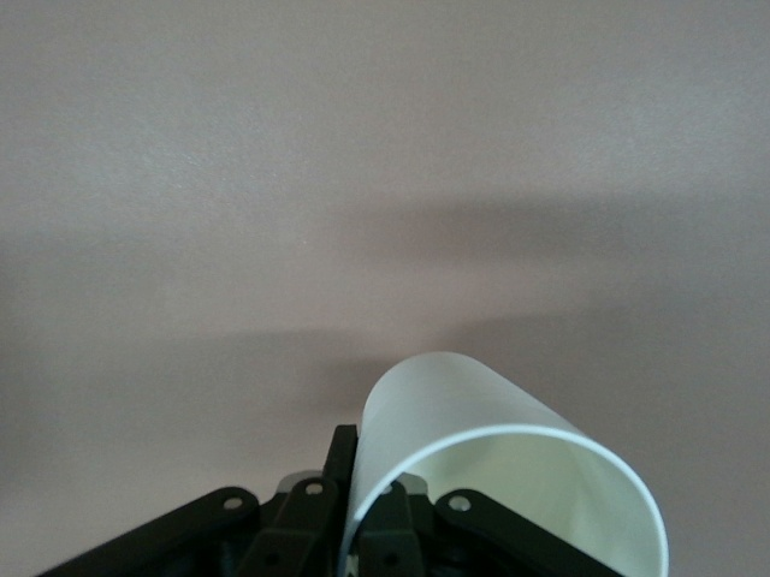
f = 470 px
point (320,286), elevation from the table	0 inches
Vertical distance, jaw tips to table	4 inches
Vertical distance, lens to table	9 inches
